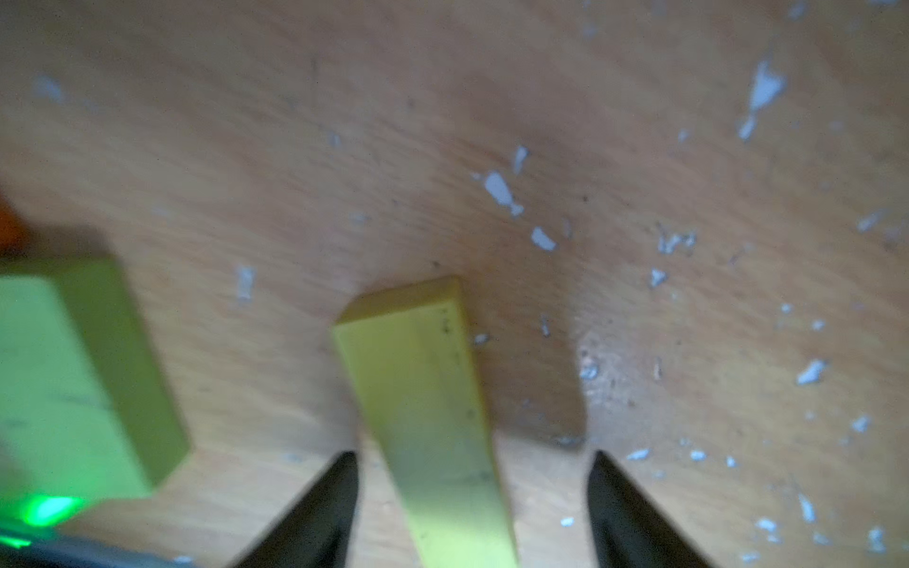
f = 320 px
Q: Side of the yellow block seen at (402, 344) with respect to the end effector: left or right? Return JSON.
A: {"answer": "left"}
